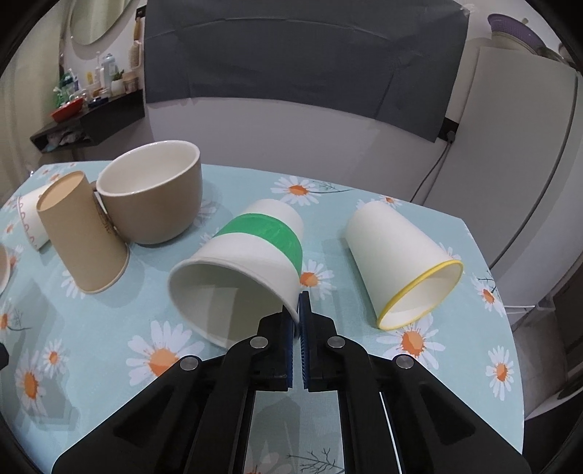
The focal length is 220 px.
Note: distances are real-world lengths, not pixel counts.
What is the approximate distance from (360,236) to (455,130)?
0.802 m

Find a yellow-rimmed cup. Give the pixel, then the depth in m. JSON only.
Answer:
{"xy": [401, 263], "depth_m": 0.129}

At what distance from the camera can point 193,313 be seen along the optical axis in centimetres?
12.3

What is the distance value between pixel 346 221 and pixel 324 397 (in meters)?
0.178

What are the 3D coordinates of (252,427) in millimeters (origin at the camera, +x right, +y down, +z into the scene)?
(-23, 109, 98)

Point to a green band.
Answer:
(267,229)

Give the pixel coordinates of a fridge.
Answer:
(528, 164)

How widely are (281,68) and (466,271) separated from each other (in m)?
0.724

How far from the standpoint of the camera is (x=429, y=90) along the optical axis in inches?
20.19

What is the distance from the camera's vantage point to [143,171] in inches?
7.23

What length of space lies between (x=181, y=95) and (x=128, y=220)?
797 mm

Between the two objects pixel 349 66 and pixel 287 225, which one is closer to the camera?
pixel 287 225

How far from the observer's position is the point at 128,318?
0.426 feet

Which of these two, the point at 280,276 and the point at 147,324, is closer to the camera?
the point at 280,276

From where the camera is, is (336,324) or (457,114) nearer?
(336,324)

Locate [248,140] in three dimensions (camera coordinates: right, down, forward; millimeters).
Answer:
(-157, -379, 768)

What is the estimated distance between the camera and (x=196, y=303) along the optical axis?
0.125 m

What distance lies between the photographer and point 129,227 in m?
0.145

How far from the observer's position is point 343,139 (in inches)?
28.22

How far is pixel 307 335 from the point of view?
0.085 m
